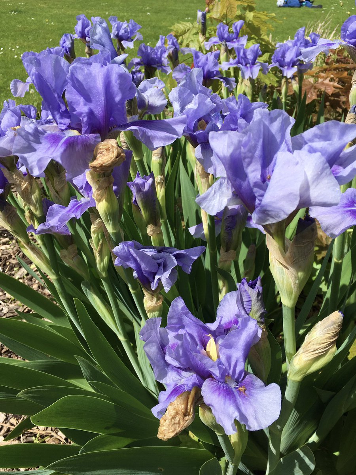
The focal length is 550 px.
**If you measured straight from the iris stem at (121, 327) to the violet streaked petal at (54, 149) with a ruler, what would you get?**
Going straight from the iris stem at (121, 327) to the violet streaked petal at (54, 149) covers 20.3 centimetres.

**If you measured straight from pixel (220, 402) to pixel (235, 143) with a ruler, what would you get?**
Going straight from pixel (220, 402) to pixel (235, 143) covers 14.4 centimetres.

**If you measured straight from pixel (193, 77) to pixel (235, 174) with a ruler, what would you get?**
Going straight from pixel (193, 77) to pixel (235, 174) covers 15.4 centimetres.

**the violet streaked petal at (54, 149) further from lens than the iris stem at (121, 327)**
Nope.

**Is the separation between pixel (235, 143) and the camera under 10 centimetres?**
Nope.

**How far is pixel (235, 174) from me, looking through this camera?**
Pixel (235, 174) appears at a camera distance of 30.1 centimetres.

